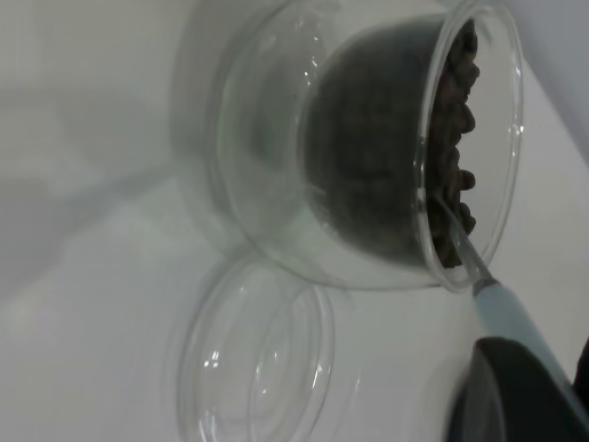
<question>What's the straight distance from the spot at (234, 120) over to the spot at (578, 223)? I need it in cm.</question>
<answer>60.6</answer>
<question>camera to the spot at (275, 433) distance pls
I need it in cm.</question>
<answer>29.2</answer>
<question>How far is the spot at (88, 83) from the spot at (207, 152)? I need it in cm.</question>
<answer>5.4</answer>
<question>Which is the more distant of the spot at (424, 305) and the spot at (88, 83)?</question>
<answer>spot at (424, 305)</answer>
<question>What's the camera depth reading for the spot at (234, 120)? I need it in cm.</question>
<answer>24.8</answer>
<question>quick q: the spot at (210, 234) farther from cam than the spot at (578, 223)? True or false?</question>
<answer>false</answer>
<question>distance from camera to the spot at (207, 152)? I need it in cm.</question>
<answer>23.9</answer>
